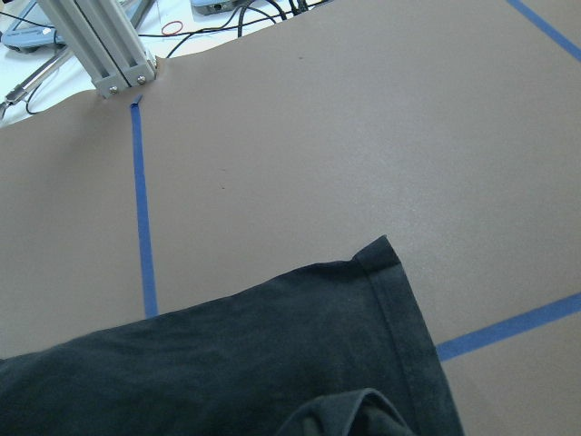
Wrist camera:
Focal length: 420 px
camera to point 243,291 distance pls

299 millimetres

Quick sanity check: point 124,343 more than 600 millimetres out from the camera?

no

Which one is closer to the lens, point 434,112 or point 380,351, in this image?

point 380,351

